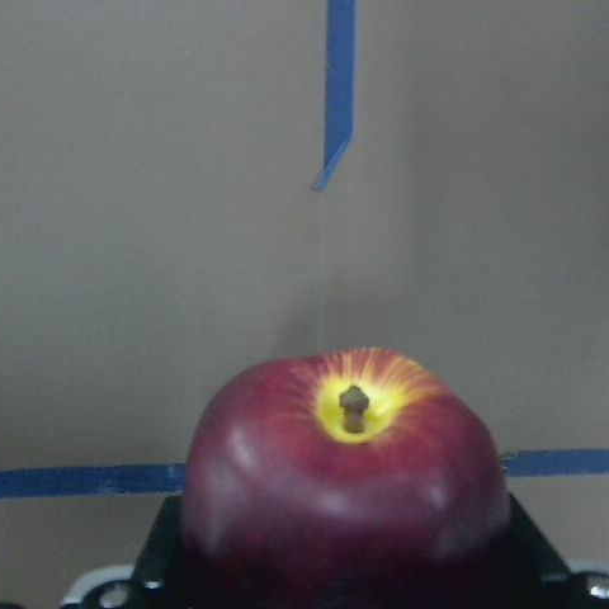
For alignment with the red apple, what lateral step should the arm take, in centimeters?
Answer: Right: 0.8 cm
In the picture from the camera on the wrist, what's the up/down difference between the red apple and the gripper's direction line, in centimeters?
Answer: Up: 1.0 cm
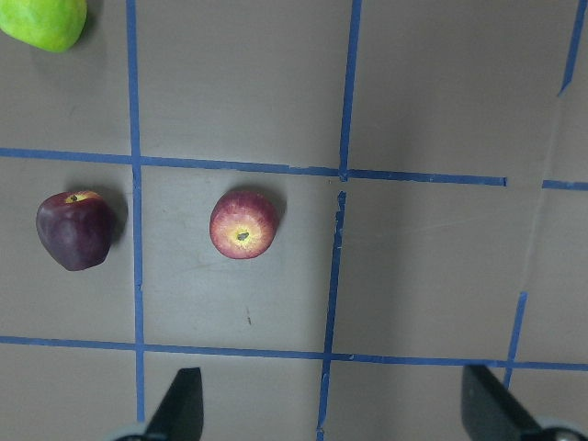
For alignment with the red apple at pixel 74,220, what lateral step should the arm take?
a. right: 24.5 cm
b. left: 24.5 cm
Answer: b. left: 24.5 cm
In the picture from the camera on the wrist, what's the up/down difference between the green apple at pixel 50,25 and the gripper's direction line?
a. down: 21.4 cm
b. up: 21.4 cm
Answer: b. up: 21.4 cm
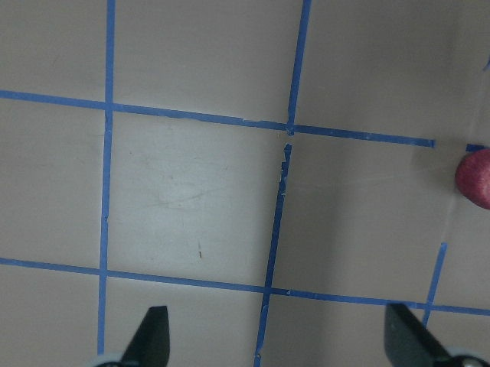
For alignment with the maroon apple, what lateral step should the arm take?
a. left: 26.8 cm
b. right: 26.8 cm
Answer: b. right: 26.8 cm
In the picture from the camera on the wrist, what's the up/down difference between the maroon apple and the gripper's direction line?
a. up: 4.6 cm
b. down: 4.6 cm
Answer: a. up: 4.6 cm
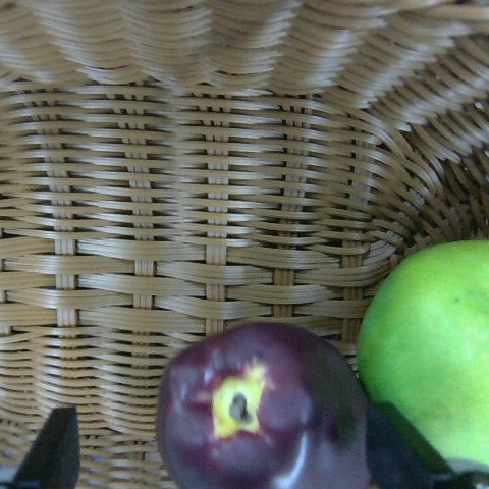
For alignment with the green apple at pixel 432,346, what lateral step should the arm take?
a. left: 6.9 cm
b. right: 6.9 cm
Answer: b. right: 6.9 cm
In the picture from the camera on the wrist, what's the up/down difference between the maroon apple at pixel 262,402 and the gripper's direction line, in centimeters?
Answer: Up: 1.0 cm
